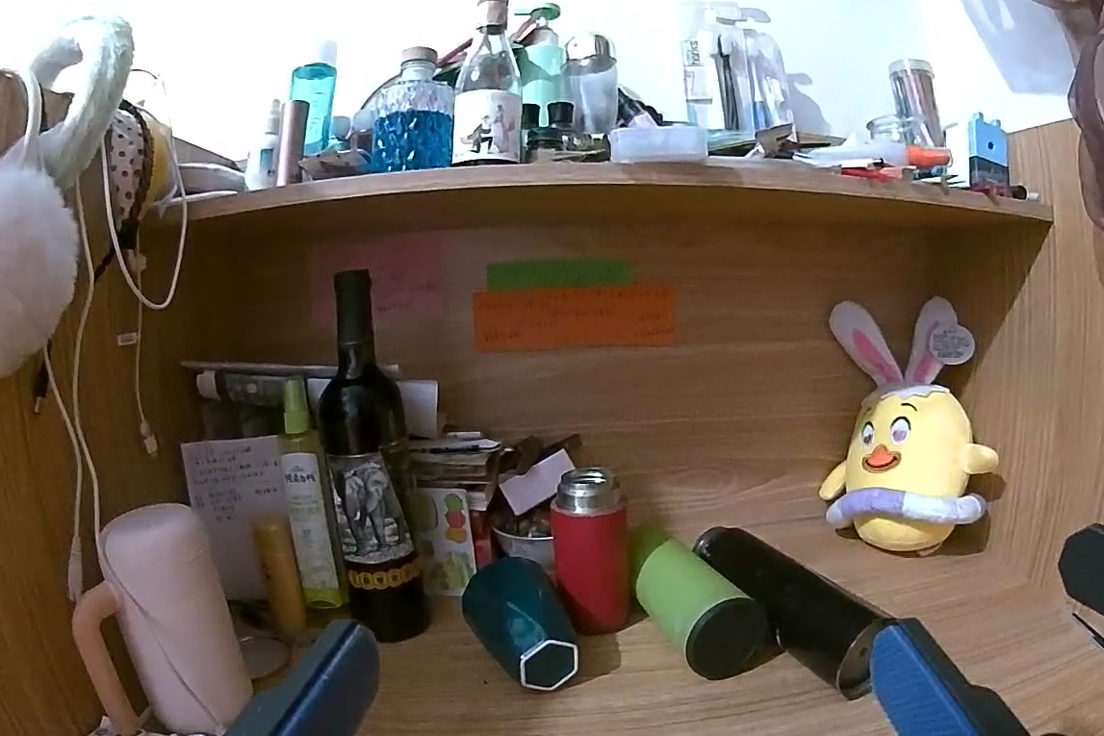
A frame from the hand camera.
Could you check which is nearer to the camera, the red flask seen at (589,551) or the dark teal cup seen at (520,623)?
the dark teal cup
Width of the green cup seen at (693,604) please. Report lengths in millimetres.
about 59 millimetres
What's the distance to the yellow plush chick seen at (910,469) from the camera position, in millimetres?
about 530 millimetres
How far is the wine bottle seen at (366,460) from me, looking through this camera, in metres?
about 0.401 metres
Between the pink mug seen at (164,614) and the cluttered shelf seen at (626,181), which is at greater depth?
the cluttered shelf
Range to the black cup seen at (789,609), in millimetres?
about 397 millimetres
